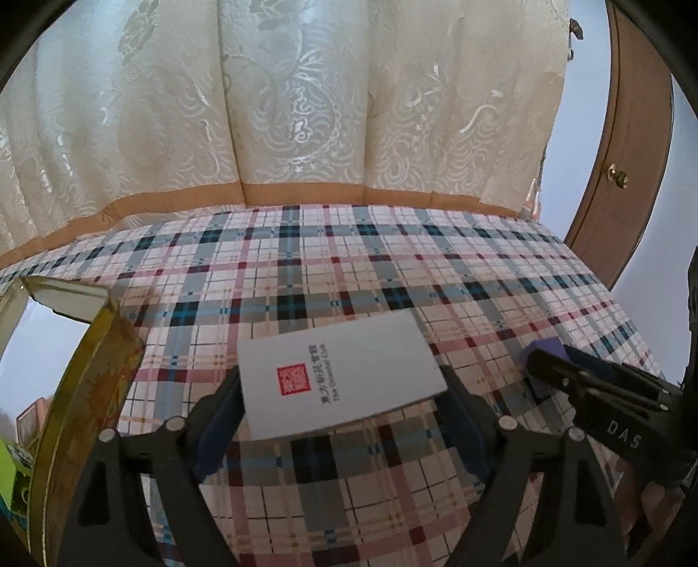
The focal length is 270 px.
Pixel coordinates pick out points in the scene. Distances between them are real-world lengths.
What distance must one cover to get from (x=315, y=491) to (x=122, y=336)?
14.3cm

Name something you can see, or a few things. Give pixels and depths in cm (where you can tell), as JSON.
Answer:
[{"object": "gold tin", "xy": [94, 374]}, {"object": "plaid bed cover", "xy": [392, 271], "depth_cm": 23.7}, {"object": "white box", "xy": [340, 377], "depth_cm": 9.5}]

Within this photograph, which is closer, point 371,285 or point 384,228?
point 371,285

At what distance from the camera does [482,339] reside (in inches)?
7.30

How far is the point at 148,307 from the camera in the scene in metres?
0.177

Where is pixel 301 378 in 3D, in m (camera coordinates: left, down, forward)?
(0.015, 0.029, 0.094)

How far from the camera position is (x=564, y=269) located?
293 mm

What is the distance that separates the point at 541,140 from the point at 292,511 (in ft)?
1.687

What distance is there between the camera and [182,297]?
7.45 inches

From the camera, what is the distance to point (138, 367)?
0.137 metres

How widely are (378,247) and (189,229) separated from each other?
21.1cm

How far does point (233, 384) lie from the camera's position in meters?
0.090

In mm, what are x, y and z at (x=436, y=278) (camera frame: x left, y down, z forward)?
(-87, -18, 236)

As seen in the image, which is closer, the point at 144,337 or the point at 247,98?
the point at 144,337

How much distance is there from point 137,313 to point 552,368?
0.984 ft

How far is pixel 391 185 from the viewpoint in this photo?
32.1 centimetres

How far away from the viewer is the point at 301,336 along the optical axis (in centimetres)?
10.3

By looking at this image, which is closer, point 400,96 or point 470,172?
point 400,96
